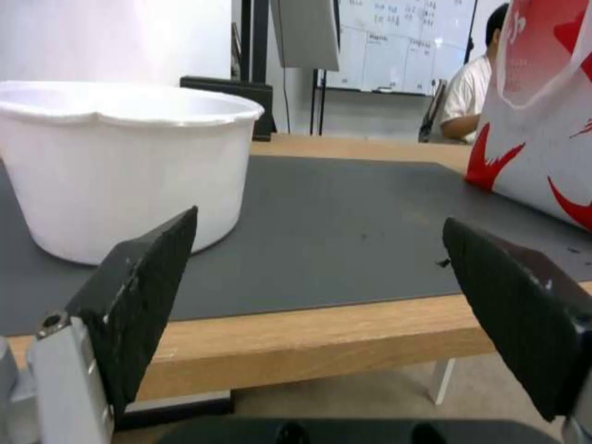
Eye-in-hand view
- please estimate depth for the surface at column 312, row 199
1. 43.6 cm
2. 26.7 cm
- 1.
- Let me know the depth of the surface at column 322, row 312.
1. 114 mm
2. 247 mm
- 2.
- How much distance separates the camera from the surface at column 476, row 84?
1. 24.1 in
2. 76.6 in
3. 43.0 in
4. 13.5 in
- 2.
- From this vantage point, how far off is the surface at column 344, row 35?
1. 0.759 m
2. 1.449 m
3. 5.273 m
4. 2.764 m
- 4.
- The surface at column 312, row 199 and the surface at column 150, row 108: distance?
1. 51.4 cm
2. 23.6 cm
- 2.
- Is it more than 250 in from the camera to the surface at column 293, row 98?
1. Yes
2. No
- 2.
